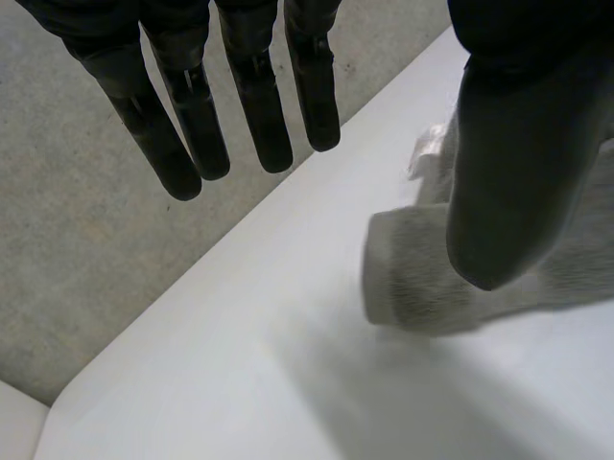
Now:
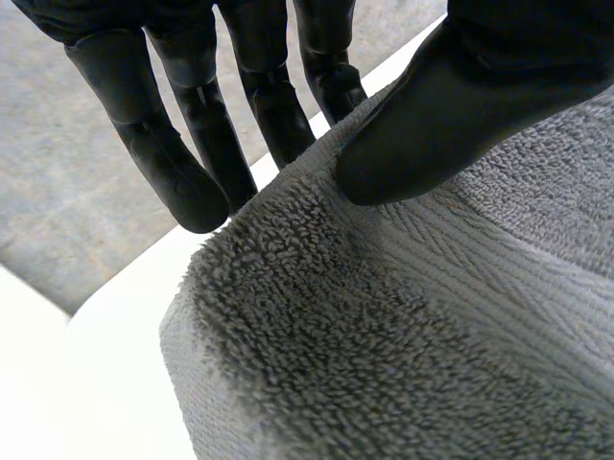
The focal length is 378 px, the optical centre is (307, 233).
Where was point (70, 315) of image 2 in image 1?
[48, 406]
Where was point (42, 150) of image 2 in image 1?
[12, 250]
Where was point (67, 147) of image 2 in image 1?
[37, 244]
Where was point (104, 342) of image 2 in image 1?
[77, 444]
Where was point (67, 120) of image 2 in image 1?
[36, 219]
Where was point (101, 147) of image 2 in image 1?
[70, 239]
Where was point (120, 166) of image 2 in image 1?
[90, 255]
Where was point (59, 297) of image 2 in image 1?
[36, 388]
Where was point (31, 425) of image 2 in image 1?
out of view
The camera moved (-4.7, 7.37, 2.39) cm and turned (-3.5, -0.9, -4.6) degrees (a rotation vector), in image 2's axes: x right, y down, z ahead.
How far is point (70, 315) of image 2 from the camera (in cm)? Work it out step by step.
In image 1: (48, 406)
Lens distortion: small
Corrected for the turn = (48, 406) rotated by (3.5, 0.9, 4.6) degrees = (51, 357)
Parallax in y = 357 - 315 = 42 px
Pixels from centre = 357 - 233 = 124 px
Depth = (focal length · move down - pixels from centre · move ahead) / parallax = (378 · 7.37 - 124 · 2.39) / 42 = (2785.86 - 296.36) / 42 = 2489.5 / 42 = 59.3 cm
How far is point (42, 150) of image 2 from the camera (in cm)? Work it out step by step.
In image 1: (12, 250)
Lens distortion: small
Corrected for the turn = (12, 250) rotated by (3.5, 0.9, 4.6) degrees = (22, 204)
Parallax in y = 204 - 150 = 54 px
Pixels from centre = 204 - 233 = -29 px
Depth = (focal length · move down - pixels from centre · move ahead) / parallax = (378 · 7.37 - (-29) · 2.39) / 54 = (2785.86 - (-69.31)) / 54 = 2855.17 / 54 = 52.9 cm
